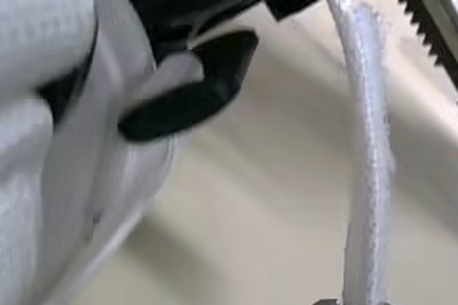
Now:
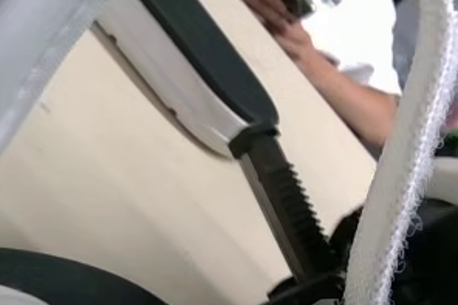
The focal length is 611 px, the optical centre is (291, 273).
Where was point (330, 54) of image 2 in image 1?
out of view
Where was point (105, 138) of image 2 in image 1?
out of view
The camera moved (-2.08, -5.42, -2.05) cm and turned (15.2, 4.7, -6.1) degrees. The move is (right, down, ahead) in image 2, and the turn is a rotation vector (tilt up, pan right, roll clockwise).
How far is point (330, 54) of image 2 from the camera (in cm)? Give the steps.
Match in image 1: out of view, so can't triangulate
Depth by eye ≈ 114.0 cm
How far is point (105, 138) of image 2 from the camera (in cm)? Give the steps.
Match in image 1: out of view, so can't triangulate
Depth by eye ≈ 25.4 cm
